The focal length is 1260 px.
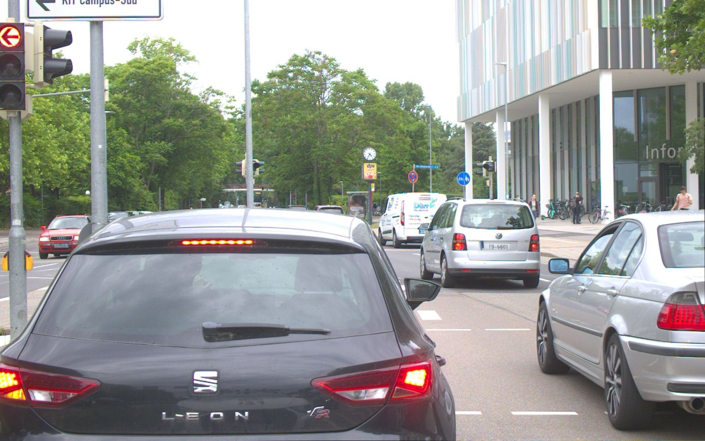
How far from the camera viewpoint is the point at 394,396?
13.9 ft

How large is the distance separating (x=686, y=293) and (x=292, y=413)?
3.64 meters

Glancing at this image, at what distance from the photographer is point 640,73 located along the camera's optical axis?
69.1 metres

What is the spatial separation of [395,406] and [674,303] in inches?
139

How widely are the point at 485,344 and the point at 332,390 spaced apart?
9355 millimetres

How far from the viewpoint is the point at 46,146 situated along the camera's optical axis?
73801 millimetres

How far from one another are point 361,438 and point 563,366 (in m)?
6.67

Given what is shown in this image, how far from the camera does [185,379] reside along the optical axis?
4.06 meters

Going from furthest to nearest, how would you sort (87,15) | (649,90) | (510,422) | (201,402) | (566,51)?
(649,90) > (566,51) > (87,15) > (510,422) > (201,402)

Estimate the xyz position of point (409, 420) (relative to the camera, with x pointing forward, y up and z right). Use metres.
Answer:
(4.14, -0.67, 0.19)

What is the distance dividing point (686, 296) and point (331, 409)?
143 inches

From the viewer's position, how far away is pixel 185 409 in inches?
160

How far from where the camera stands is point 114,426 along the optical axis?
406 cm

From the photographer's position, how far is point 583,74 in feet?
230

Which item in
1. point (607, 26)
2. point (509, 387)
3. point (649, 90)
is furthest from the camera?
point (649, 90)

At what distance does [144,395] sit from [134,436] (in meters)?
0.15

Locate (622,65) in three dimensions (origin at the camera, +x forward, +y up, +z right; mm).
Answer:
(65883, 7816, 14266)

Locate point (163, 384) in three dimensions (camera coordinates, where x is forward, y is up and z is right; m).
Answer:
(4.13, -0.55, -0.61)

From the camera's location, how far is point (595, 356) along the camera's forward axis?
9.15 metres

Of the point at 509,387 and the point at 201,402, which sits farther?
the point at 509,387

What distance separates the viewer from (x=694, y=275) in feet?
23.4

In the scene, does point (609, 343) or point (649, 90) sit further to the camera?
point (649, 90)

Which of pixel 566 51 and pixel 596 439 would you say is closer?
pixel 596 439
